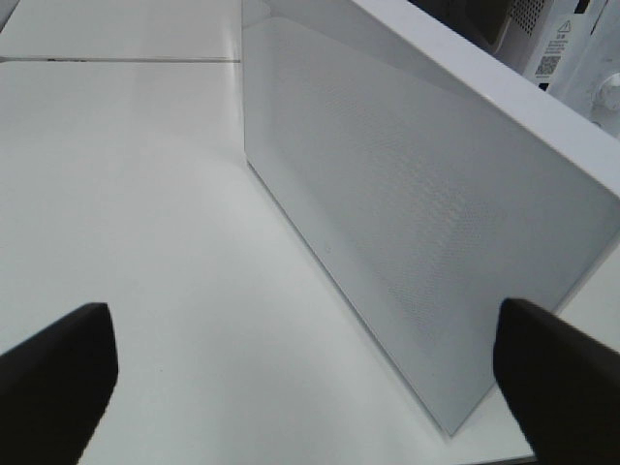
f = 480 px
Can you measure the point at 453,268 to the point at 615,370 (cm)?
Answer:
Just about 20 cm.
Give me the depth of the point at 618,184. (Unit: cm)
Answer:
Roughly 19 cm from the viewpoint.
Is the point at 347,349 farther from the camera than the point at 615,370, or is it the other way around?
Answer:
The point at 347,349 lies farther out.
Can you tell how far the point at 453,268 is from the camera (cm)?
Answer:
28 cm, roughly.
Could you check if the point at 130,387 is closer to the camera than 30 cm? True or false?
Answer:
false
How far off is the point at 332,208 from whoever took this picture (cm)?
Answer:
Roughly 39 cm from the viewpoint.
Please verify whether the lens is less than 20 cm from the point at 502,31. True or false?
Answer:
false
